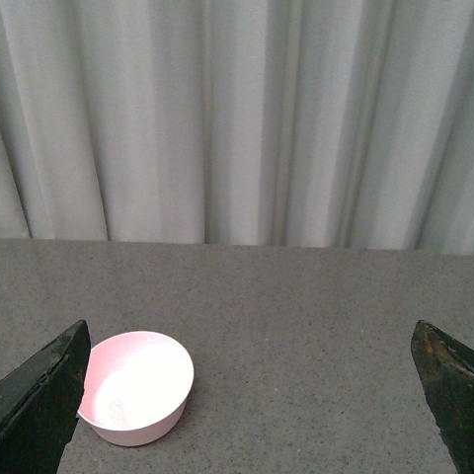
Query: Give the fingertip-relative position of the bowl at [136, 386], gripper frame.
Result: 9 cm to the left, 29 cm down, 22 cm forward.
